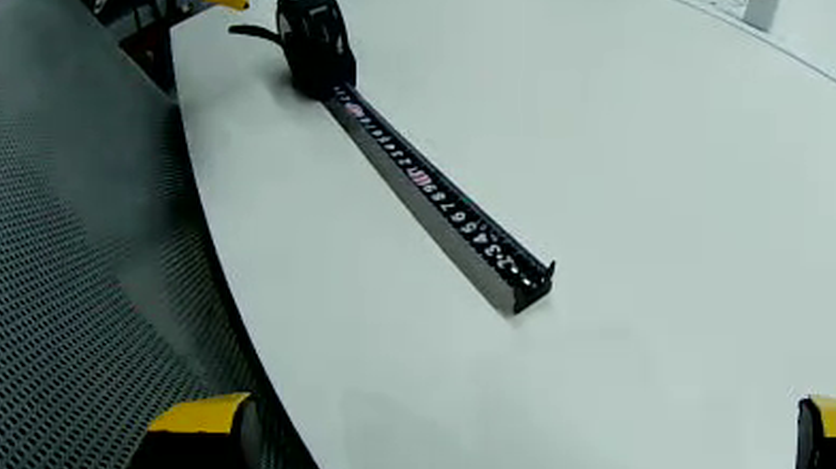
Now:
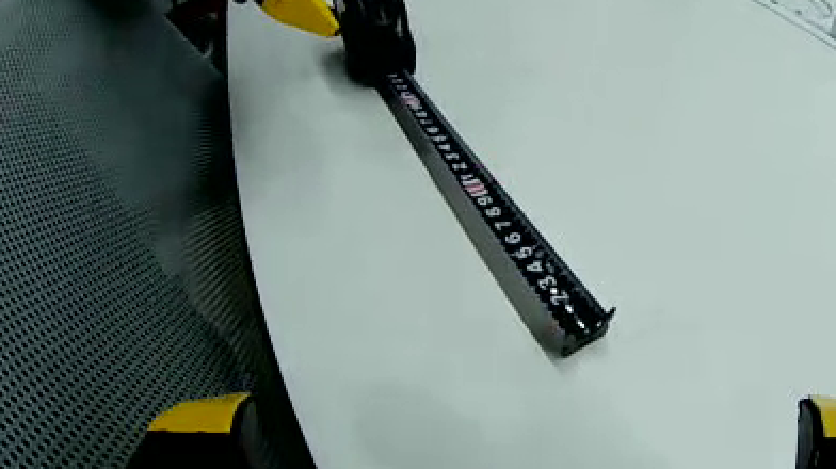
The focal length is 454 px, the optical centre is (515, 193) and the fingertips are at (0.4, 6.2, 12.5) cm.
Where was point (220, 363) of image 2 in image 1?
[191, 381]
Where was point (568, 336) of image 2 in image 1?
[517, 291]
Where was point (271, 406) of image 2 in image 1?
[263, 403]
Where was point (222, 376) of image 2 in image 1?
[194, 392]
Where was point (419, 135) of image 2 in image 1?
[364, 138]
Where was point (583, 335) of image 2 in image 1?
[529, 291]
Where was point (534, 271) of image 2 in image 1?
[480, 242]
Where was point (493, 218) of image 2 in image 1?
[440, 202]
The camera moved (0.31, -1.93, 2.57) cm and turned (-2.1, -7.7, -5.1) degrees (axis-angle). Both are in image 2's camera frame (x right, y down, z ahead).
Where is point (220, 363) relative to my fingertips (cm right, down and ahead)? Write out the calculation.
In image 1: (191, 381)
Lens distortion: too large to triangulate
Depth by eye ≈ 17.7 cm
Right of the camera ≈ -14.4 cm
Down from the camera ≈ 8.3 cm
Offset = (right, down, depth) - fingertips = (-14.4, 8.3, 17.7) - (0.4, 6.2, 12.5) = (-14.8, 2.1, 5.2) cm
Is that point where the fingertips would close? no
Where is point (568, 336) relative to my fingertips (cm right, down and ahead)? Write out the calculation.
In image 1: (517, 291)
Lens distortion: small
Without the rotation = (517, 291) rotated by (2.1, 7.7, 5.1) degrees = (570, 277)
Shift in y = 277 - 336 = -59 px
Pixels from centre = 277 - 193 = 84 px
Depth = (focal length × move down - pixels from centre × move ahead) / shift = (454 × (-1.93) - 84 × 2.57) / (-59) = (-876.22 - 215.88) / (-59) = -1092.1 / (-59) = 18.5 cm
Right of the camera ≈ 2.3 cm
Down from the camera ≈ 6.0 cm
Offset = (right, down, depth) - fingertips = (2.3, 6.0, 18.5) - (0.4, 6.2, 12.5) = (1.9, -0.2, 6.0) cm
Is that point where the fingertips would close? no
